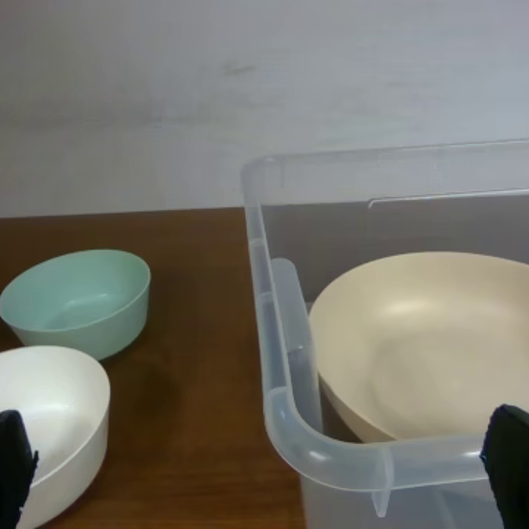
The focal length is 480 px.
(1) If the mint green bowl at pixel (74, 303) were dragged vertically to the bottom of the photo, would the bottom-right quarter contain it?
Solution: no
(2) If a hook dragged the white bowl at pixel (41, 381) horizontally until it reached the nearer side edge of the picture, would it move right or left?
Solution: left
